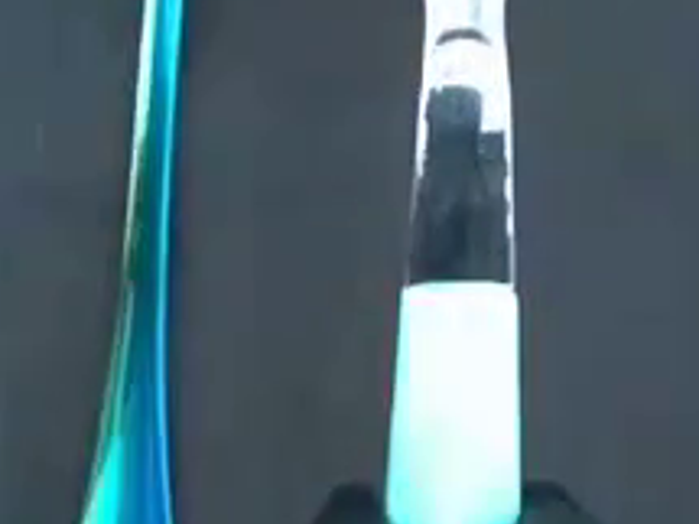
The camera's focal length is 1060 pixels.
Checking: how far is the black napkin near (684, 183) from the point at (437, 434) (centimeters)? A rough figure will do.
roughly 9 centimeters
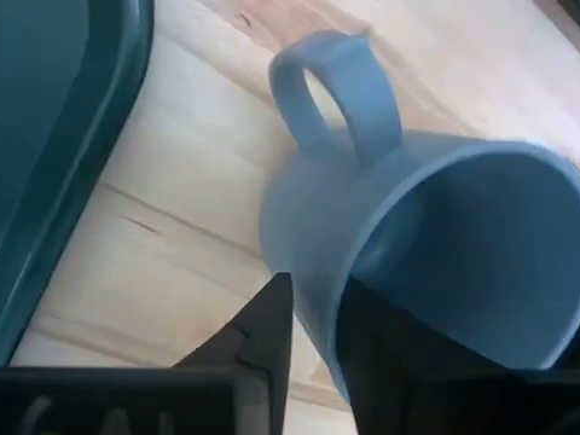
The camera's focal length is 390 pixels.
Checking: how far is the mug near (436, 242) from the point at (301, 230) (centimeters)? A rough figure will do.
roughly 8 centimeters
